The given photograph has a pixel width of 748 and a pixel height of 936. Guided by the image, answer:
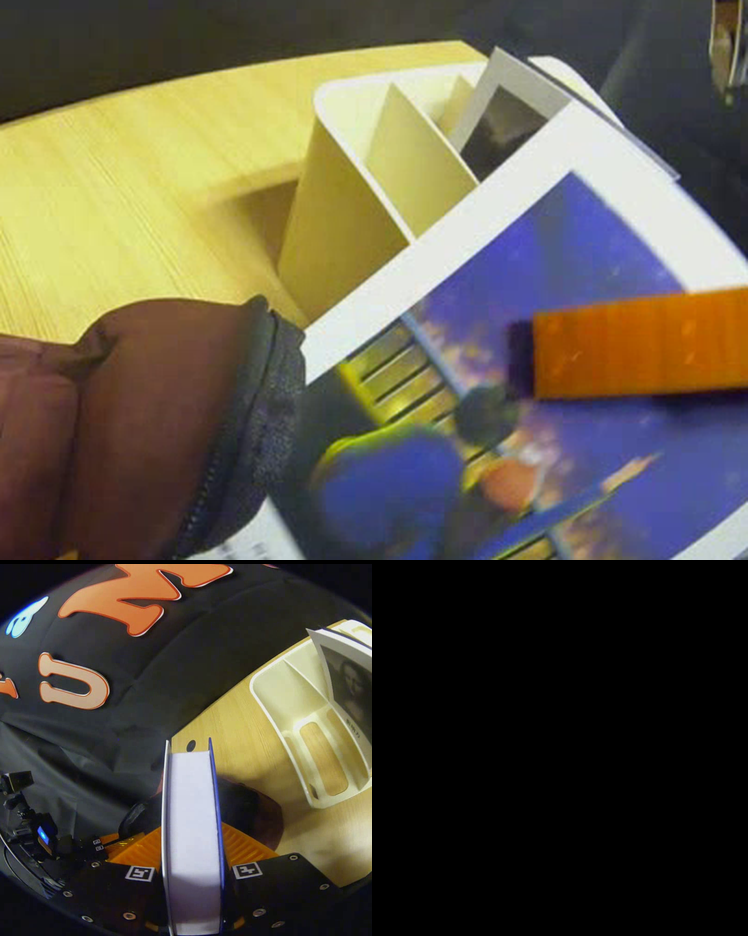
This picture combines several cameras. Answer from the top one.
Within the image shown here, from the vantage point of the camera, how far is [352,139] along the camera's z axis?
457 millimetres

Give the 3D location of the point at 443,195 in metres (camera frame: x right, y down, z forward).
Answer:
(0.055, -0.070, 0.443)

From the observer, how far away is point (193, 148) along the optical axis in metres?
0.591

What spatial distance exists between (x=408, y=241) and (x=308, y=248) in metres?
0.128

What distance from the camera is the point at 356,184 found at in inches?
15.34

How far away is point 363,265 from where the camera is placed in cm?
42.2

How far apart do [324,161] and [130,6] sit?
0.284 meters

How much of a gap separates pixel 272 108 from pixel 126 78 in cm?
17.7

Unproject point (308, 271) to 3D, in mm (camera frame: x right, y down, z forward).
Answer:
(-54, -8, 485)

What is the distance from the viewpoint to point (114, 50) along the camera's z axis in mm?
527

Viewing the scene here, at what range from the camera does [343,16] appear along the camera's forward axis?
716mm

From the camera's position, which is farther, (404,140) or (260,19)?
(260,19)

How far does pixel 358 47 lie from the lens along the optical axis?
813 mm

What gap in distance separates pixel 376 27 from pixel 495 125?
417mm

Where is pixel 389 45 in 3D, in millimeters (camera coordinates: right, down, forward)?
(59, -400, 862)

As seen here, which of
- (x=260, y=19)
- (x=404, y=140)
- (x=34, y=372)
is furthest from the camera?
(x=260, y=19)

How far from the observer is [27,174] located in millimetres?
495

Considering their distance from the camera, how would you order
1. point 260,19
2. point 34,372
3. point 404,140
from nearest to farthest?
point 34,372 < point 404,140 < point 260,19

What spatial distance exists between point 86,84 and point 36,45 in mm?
94

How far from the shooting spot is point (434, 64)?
2.948 feet

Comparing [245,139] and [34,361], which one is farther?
[245,139]

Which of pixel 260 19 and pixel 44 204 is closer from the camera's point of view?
pixel 44 204

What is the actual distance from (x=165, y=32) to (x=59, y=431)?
47.6 centimetres
